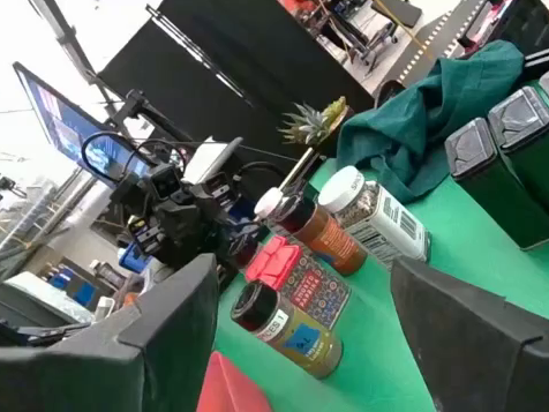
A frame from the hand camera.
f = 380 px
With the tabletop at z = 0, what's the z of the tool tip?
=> approx. 0.181 meters
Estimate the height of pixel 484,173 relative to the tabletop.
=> approx. 0.079 meters
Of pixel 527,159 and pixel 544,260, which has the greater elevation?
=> pixel 527,159
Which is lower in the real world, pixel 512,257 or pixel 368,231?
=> pixel 512,257
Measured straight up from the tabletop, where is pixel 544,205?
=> approx. 0.032 meters
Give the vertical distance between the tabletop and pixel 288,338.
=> approx. 0.057 meters
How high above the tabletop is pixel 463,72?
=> approx. 0.056 meters
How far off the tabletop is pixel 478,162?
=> approx. 0.086 meters
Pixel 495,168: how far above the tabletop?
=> approx. 0.078 meters
